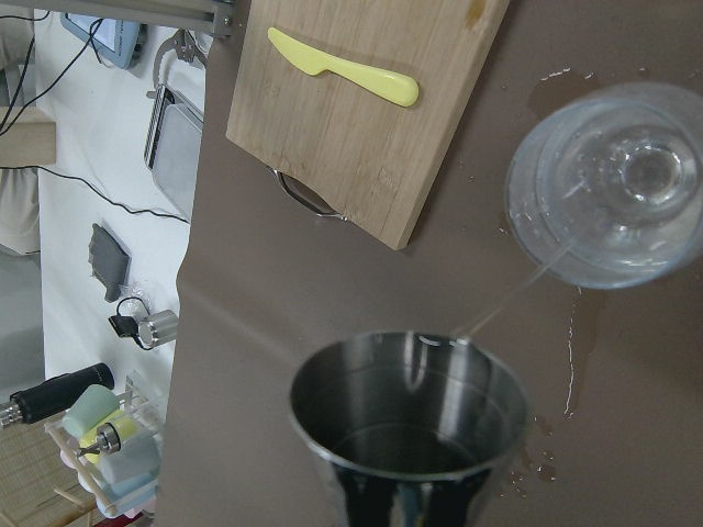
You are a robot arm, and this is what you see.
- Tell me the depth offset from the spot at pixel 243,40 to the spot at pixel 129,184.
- 0.414 meters
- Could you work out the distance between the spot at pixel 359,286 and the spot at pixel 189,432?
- 0.451 meters
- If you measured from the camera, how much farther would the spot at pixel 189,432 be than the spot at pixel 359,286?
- 0.286 meters
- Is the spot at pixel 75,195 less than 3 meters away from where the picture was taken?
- yes
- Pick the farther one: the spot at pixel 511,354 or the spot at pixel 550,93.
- the spot at pixel 511,354
